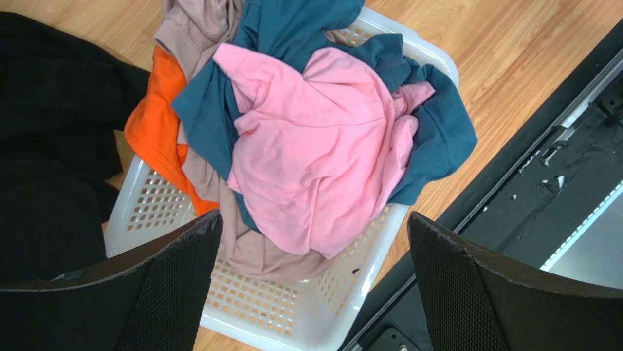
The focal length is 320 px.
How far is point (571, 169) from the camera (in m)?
0.431
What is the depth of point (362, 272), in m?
0.327
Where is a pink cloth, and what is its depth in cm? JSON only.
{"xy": [325, 127], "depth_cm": 31.5}
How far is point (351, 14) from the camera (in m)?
0.297
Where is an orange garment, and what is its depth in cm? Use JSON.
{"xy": [152, 126], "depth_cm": 29.9}
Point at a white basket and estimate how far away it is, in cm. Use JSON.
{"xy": [280, 316], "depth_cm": 35.8}
